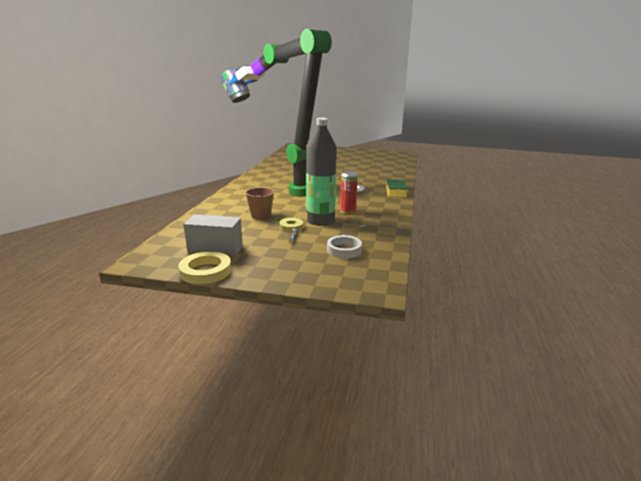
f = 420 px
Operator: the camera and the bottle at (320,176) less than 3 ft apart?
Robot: no
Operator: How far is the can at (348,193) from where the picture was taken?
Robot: 4.3 ft from the camera.
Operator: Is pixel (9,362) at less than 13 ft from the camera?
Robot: yes
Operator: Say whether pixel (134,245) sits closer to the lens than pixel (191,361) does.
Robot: no
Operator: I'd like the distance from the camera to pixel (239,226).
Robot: I'd estimate 3.6 ft.
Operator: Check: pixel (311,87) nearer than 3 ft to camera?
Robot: no
